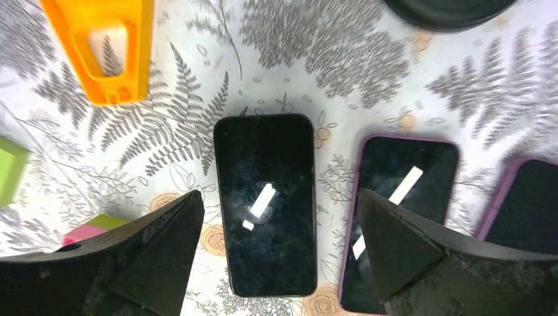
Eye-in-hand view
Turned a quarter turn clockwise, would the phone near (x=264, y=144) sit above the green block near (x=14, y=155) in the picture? no
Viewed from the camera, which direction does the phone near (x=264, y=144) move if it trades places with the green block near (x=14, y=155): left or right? left
